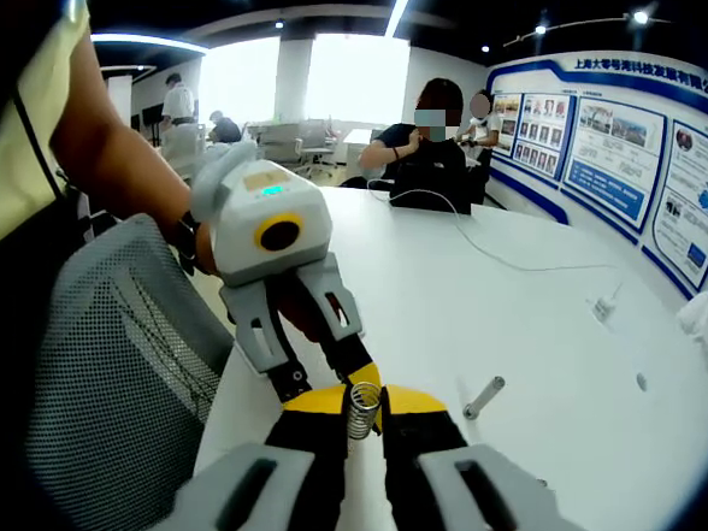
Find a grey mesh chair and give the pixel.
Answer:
(111, 369)

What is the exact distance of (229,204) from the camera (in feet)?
0.379

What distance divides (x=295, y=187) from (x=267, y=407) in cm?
18.4

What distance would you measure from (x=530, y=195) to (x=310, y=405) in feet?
11.674

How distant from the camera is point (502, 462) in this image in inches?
1.64

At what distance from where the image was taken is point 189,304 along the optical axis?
0.672 ft

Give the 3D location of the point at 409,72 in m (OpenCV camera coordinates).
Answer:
(0.925, -3.365, 3.405)

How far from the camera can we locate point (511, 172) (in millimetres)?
3023

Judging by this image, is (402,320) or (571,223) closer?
(402,320)

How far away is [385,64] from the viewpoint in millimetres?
3332

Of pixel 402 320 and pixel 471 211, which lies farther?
pixel 471 211

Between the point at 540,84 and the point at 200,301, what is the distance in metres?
3.908

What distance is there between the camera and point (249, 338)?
0.144 meters

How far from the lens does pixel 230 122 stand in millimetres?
3067

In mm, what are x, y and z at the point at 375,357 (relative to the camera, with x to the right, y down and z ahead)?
(21, 95, 250)

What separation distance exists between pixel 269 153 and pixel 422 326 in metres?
4.767

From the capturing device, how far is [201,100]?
3.436 metres

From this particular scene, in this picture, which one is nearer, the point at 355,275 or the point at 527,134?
the point at 355,275
